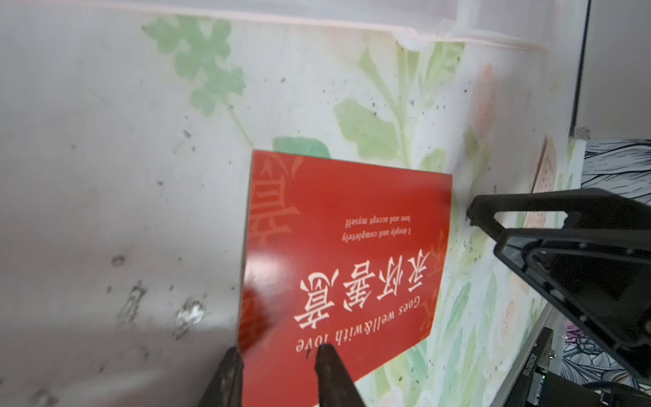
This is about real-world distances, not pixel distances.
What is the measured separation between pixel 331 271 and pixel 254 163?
0.178 feet

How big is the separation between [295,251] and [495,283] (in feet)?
0.803

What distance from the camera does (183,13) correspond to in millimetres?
68

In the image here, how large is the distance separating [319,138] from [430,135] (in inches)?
3.20

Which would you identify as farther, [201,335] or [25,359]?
[201,335]

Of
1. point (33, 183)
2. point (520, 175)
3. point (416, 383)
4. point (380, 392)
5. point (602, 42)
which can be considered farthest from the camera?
point (602, 42)

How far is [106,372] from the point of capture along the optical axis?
2.66 inches

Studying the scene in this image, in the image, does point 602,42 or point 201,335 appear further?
point 602,42

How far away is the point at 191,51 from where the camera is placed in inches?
2.80

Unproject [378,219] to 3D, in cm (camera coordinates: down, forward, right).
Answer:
(0.6, 14.2, 2.2)

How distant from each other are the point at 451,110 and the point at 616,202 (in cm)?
11.5

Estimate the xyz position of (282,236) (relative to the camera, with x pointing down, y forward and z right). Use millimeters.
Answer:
(10, 102, -15)

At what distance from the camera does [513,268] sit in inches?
6.93

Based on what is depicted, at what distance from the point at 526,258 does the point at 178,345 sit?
16.6 cm

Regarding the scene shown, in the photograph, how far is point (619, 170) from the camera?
581mm

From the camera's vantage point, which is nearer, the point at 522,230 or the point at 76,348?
the point at 76,348

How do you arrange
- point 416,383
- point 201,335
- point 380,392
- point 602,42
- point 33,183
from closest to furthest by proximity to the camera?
point 33,183 < point 201,335 < point 380,392 < point 416,383 < point 602,42

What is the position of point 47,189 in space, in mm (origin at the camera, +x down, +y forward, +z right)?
(-2, 54, -55)

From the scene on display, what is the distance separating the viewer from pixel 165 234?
7.3 centimetres

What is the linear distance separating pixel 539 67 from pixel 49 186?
359 millimetres

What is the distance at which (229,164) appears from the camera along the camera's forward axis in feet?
0.273

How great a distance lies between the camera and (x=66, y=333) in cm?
6.1

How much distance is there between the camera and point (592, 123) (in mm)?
424
